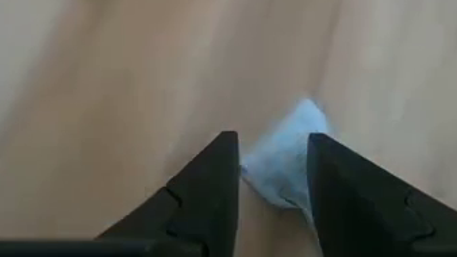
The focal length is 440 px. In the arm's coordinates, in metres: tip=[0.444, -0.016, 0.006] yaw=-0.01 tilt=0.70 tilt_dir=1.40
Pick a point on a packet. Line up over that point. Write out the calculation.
Packet: pixel (281, 165)
Where the gripper would land: (264, 156)
Gap right in the image ≈ 0.005 m
Gap up in the image ≈ -0.002 m
Image right, in the arm's axes = (cos(yaw), sin(yaw)) = (cos(-0.01), sin(-0.01)) = (1.000, -0.010)
Image up, in the arm's axes = (-sin(yaw), cos(yaw)) = (0.010, 1.000)
Move = gap right · image right + gap up · image up = 0.005 · (1.000, -0.010) + (-0.002) · (0.010, 1.000) = (0.005, -0.002) m
Target = tip + move = (0.444, -0.016) + (0.005, -0.002) = (0.449, -0.018) m
Length of the move = √(0.005² + (-0.002)²) = 0.005 m
Lined up before moving (within 0.02 m)? 0.005 < 0.02, so yes
